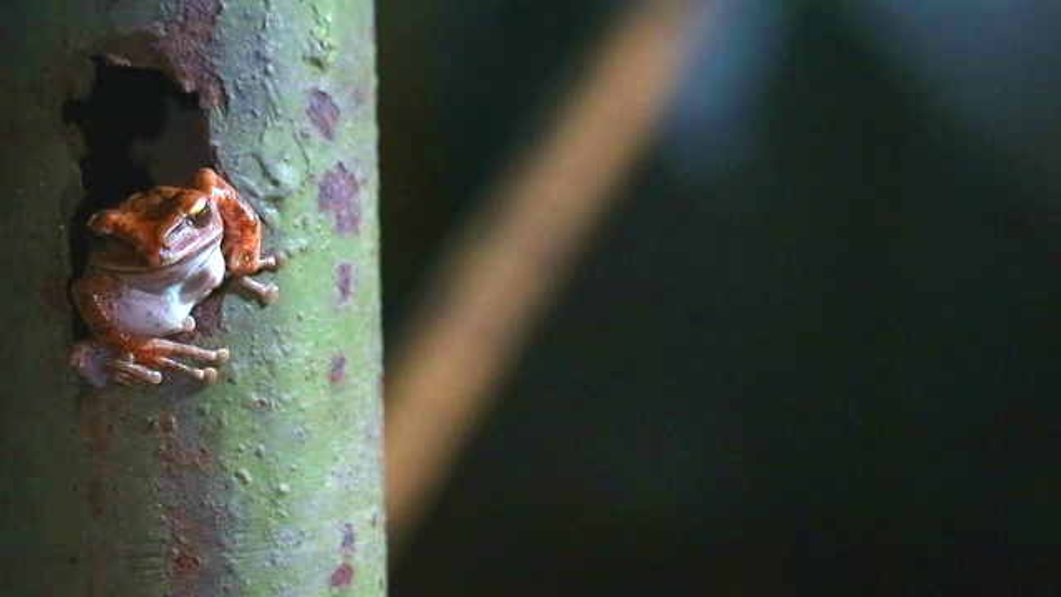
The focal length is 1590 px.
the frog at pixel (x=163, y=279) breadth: 30mm.
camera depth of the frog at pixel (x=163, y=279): 248mm.
